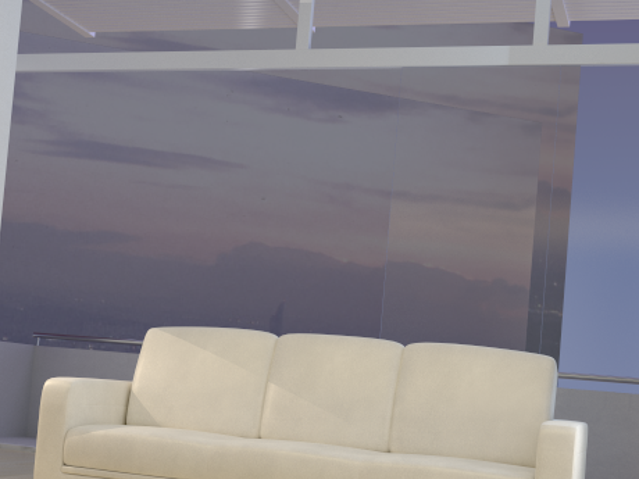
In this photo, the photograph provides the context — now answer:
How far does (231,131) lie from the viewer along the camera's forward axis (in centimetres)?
1339

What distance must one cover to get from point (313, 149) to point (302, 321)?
1912mm

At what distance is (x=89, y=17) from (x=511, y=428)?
627 cm

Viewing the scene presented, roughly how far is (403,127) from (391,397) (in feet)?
10.4

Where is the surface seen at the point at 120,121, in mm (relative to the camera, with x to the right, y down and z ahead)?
(-2090, -1239, 12882)

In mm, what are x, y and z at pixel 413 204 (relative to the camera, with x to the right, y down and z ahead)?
(593, -218, 8014)

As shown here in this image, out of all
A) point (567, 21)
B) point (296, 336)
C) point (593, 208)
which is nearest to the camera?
point (296, 336)

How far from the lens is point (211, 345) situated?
18.3ft

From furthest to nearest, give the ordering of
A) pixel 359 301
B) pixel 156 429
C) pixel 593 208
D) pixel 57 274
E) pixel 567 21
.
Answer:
pixel 359 301 > pixel 57 274 > pixel 567 21 > pixel 593 208 > pixel 156 429

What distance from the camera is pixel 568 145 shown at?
7810 mm

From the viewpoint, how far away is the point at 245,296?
1331cm

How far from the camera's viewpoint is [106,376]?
9.61 m

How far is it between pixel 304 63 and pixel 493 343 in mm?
2241

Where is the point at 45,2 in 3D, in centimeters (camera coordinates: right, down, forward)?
(-218, -189, 978)

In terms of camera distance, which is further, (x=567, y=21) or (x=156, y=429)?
(x=567, y=21)

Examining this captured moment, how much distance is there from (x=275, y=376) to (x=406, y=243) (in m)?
2.72

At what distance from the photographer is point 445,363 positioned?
17.3 feet

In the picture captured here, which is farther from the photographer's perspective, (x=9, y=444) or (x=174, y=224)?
(x=174, y=224)

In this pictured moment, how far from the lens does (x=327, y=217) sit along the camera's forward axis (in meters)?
13.8

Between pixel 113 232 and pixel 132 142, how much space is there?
38.6 inches

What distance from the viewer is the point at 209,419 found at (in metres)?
5.41

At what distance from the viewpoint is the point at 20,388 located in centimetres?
960

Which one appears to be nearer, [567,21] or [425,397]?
[425,397]
